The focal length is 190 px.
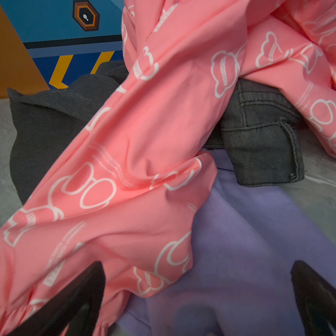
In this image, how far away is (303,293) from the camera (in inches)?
3.02

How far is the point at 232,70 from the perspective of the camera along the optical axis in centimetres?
13.8

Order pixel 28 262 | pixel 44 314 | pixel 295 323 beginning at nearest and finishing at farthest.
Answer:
pixel 44 314, pixel 295 323, pixel 28 262

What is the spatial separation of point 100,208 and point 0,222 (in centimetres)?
17.1

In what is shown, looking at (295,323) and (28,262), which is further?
(28,262)

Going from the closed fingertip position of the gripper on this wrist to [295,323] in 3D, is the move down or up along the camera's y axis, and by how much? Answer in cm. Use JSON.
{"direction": "down", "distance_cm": 3.4}

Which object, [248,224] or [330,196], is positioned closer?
[248,224]

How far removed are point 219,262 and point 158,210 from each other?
5.9 centimetres

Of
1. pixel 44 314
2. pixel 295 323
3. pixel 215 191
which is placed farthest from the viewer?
pixel 215 191

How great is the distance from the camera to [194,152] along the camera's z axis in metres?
0.135

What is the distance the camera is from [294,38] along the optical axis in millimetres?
148

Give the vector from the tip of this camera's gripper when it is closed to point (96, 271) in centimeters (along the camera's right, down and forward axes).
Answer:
(-4.7, -0.3, 0.1)

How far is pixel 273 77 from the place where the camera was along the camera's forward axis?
0.144 m

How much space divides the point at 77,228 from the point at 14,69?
47.1cm

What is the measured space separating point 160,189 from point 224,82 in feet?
0.287

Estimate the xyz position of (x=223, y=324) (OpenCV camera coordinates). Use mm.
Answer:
(32, 82, 104)

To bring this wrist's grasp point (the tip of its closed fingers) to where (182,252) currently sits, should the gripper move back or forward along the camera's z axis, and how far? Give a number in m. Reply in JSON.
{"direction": "forward", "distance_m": 0.031}

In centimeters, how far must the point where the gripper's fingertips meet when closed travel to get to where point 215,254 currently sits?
4.9

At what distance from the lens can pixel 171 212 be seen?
0.121 m

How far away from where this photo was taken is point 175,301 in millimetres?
126

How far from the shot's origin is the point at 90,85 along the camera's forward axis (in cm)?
18.8

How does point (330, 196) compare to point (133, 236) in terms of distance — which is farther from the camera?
point (330, 196)

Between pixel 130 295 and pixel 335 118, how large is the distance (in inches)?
8.76

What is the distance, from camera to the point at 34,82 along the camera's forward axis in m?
0.459

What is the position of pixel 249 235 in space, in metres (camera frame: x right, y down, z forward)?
(0.060, 0.047, 0.133)

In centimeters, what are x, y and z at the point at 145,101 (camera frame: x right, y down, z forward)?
(-1.4, -4.1, 12.5)

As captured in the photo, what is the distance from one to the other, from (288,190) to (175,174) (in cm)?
14.1
